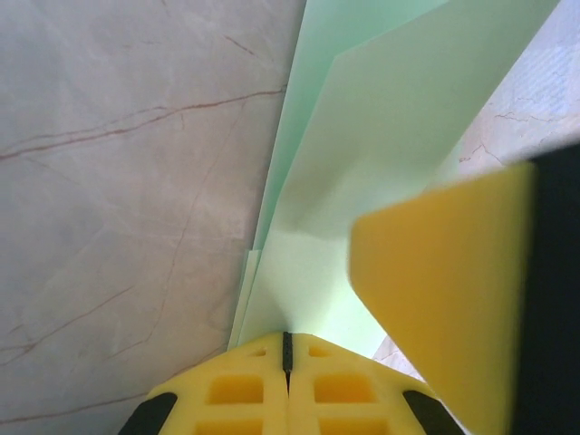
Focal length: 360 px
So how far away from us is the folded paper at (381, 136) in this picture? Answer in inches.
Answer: ~4.0 in.
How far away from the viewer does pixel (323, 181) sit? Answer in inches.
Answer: ~3.6 in.
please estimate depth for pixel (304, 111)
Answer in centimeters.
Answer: ~8.2 cm.
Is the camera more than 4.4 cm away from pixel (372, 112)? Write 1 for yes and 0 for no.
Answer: 1
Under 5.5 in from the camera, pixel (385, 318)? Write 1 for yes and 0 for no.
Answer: 1
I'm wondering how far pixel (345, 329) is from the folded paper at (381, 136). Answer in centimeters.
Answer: ~6.0 cm.
